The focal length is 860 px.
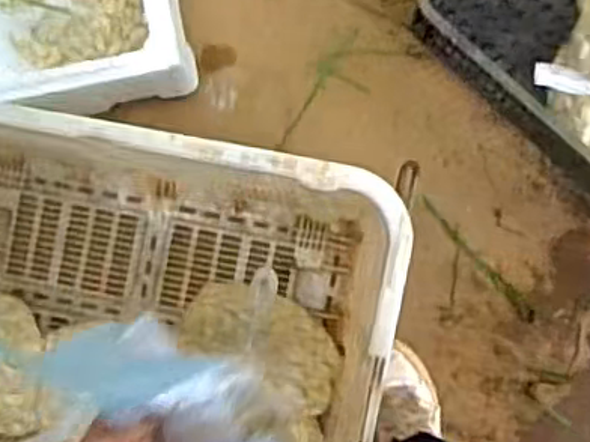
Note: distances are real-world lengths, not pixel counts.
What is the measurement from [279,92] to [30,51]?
0.377 metres

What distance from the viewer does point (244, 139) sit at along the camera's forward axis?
1.316 metres

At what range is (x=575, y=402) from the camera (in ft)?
4.102

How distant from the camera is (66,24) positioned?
4.200ft

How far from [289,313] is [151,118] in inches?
14.06

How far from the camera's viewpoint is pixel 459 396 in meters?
1.272

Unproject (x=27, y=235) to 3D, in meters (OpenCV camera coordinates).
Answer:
(-0.420, 0.022, 1.360)

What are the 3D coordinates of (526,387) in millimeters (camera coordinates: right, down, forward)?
(334, 240, 1248)

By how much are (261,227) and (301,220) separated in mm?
63

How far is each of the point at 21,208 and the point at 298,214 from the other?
44.2cm

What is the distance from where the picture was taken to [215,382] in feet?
1.227

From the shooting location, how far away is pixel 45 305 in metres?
1.335

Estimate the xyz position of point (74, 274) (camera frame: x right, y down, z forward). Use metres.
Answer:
(-0.343, 0.083, 1.345)

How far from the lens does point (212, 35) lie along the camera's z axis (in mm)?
1351

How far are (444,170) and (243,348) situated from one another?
0.401 metres

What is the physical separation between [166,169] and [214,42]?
21.3cm

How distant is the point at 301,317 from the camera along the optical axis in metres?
1.271

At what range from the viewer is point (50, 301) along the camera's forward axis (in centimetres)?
133.8
